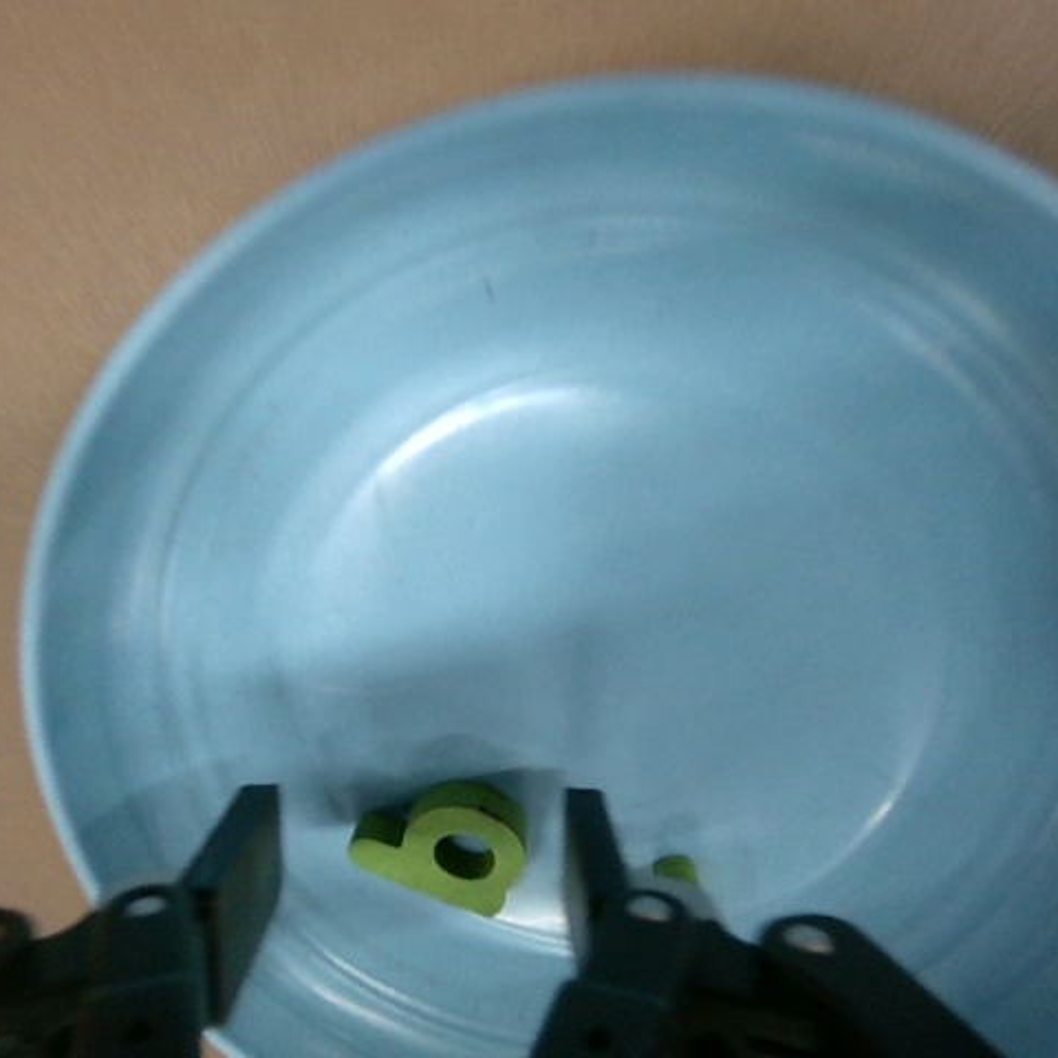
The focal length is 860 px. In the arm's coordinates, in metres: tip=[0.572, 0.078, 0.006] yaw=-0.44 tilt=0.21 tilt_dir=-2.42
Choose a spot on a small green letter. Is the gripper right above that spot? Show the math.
Small green letter: at (446, 845)
Spot straight below the gripper: (418, 860)
Gap right in the picture ≈ 0.004 m
Gap up in the picture ≈ 0.000 m
Picture right, in the arm's axes = (cos(yaw), sin(yaw)) = (cos(-0.44), sin(-0.44)) = (0.905, -0.426)
Picture up, in the arm's axes = (-sin(yaw), cos(yaw)) = (0.426, 0.905)
Move = gap right · picture right + gap up · picture up = 0.004 · (0.905, -0.426) + 0.000 · (0.426, 0.905) = (0.004, -0.002) m
Target = tip + move = (0.572, 0.078) + (0.004, -0.002) = (0.576, 0.076) m
Distance to move = √(0.004² + (-0.002)²) = 0.004 m
Lined up (within 0.02 m)? 0.004 < 0.02, so yes
